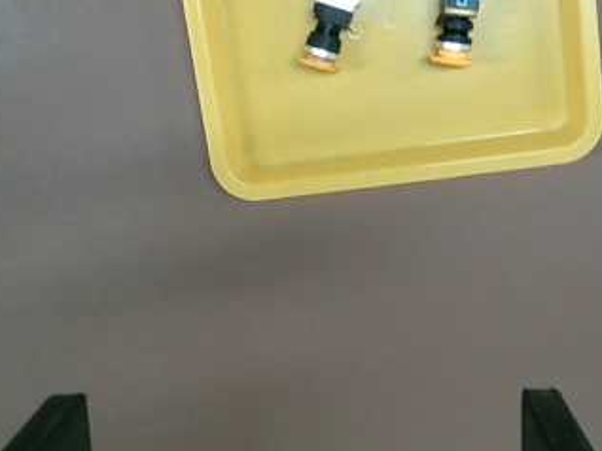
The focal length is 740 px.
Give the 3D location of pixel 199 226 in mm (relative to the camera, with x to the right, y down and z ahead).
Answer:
(-91, -1, 681)

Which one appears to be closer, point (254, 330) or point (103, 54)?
point (103, 54)

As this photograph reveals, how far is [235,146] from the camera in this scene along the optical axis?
2.113 ft

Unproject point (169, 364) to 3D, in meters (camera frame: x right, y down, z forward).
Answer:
(-0.123, 0.130, 0.725)

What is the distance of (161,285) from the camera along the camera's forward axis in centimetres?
70.2

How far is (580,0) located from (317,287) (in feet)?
1.110

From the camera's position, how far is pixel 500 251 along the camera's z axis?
652 millimetres

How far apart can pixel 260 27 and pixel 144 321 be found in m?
0.296

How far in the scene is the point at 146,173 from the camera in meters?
0.673

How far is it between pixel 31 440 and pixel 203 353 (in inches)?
23.09

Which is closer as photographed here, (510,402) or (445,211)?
(445,211)

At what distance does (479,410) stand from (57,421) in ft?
2.000

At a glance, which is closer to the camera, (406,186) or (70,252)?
(406,186)

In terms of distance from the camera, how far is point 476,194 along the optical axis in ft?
2.100

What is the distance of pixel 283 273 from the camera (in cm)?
68.4

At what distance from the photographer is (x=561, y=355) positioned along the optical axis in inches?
26.53

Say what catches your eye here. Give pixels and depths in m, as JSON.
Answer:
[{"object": "yellow tray", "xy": [239, 163], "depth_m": 0.646}]

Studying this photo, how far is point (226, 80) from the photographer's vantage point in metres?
0.632
